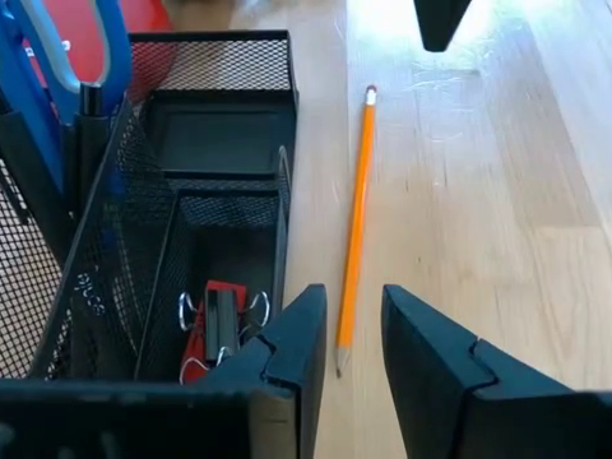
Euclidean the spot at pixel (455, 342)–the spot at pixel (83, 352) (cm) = 11.9
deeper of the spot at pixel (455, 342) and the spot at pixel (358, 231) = spot at pixel (358, 231)
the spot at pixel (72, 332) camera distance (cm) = 12.6
